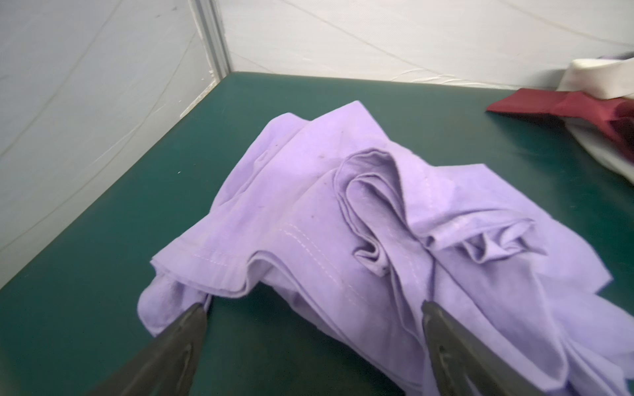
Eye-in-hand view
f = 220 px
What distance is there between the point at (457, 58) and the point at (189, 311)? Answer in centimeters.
42.9 centimeters

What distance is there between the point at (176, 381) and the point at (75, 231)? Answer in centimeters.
21.7 centimeters

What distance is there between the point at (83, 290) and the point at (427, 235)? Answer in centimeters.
25.2 centimeters

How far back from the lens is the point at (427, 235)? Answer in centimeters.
12.0 centimeters

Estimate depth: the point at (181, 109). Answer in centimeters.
37.2 centimeters

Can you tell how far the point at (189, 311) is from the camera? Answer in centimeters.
8.5 centimeters

